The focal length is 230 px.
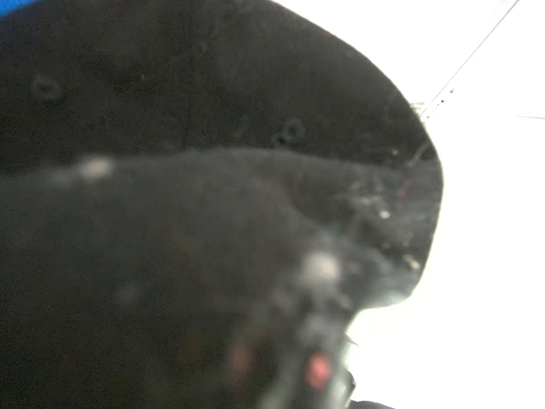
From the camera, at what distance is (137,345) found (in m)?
0.06

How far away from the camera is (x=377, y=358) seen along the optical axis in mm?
78

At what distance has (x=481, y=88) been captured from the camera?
1.844 feet

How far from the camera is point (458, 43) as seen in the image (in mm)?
494

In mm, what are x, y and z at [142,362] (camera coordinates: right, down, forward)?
(-39, 44, 69)

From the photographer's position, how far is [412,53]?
533 mm

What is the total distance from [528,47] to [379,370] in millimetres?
693

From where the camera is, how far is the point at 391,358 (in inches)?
2.83

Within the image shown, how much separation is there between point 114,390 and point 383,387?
85 millimetres

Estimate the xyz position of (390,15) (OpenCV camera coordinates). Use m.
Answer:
(0.242, -0.364, 0.472)

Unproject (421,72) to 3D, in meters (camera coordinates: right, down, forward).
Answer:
(0.368, -0.305, 0.573)

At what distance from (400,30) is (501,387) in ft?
2.83

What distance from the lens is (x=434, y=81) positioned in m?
0.59

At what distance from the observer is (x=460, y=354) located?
65.6 cm

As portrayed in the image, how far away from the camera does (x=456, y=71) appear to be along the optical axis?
0.55 metres
